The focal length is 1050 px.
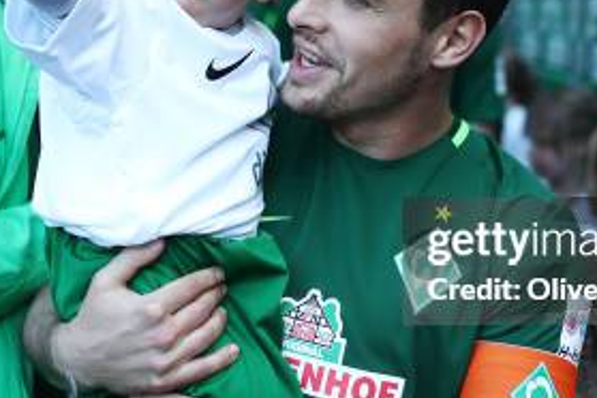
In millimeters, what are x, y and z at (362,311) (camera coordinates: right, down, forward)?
(95, 166, 1583)

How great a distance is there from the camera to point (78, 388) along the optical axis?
1.64 meters

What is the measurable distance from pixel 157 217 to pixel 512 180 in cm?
57

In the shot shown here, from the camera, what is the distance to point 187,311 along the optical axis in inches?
61.3

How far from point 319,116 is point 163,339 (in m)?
0.42

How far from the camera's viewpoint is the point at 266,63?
174cm

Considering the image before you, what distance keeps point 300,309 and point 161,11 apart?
0.50 m

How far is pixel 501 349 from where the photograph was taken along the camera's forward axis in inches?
61.1

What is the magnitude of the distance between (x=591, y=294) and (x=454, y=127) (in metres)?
0.35

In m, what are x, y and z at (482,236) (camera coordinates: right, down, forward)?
(0.28, 0.06, 1.60)

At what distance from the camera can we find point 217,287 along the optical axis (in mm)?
1615

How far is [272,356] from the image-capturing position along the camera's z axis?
62.7 inches

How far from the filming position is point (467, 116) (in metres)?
2.90

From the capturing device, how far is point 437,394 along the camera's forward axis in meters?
1.58

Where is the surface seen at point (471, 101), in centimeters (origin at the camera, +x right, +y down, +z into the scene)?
(48, -27, 288)

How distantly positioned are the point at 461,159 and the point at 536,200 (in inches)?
5.2

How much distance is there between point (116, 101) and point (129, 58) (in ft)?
0.22

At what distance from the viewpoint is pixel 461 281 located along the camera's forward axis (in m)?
1.58
